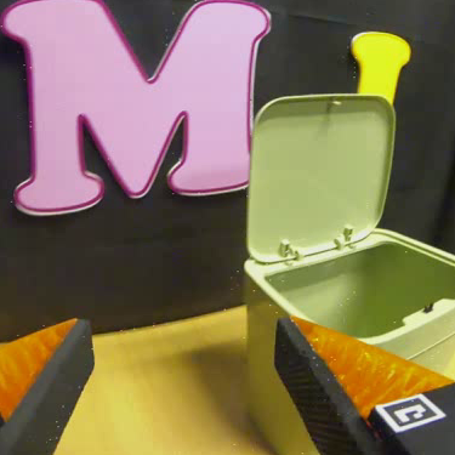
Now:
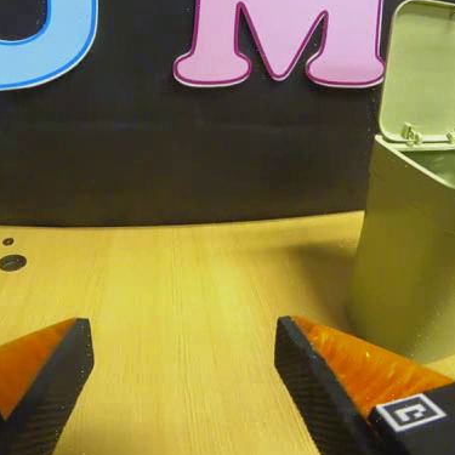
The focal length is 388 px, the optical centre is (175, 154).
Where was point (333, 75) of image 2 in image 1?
[200, 183]
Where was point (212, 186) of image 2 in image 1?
[84, 304]
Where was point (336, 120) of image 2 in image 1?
[211, 226]
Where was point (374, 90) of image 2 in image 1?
[246, 193]
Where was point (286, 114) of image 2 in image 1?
[152, 227]
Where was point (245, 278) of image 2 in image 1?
[139, 390]
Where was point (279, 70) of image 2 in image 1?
[136, 187]
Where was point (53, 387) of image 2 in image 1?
on the gripper
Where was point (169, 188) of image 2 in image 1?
[38, 311]
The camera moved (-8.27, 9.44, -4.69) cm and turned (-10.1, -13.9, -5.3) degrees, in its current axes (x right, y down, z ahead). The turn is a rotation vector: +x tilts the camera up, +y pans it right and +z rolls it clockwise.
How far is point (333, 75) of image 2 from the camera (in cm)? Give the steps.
Same point in image 1: (200, 183)
Lens distortion: too large to triangulate
Depth by eye ≈ 56.0 cm
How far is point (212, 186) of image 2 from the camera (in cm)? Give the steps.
Same point in image 1: (84, 304)
Lens distortion: too large to triangulate
Depth by eye ≈ 66.0 cm
